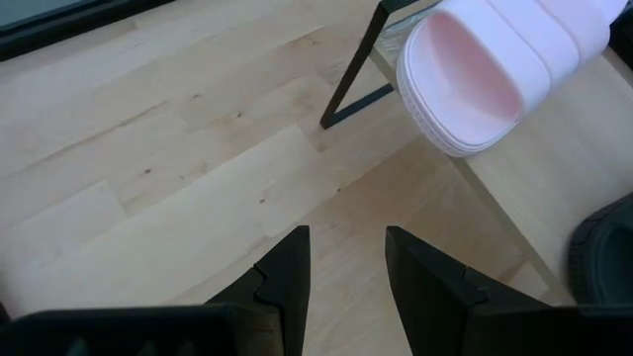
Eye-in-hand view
[request] Move the jaws to point at the pink slide: how far each way? (Unit: metres) Digits only. Count right and down as positive.
[reply] [0.096, -0.064]
[request] how far ahead along the gripper direction is the pink slide
(Unit: metres) Digits only.
[reply] 0.114
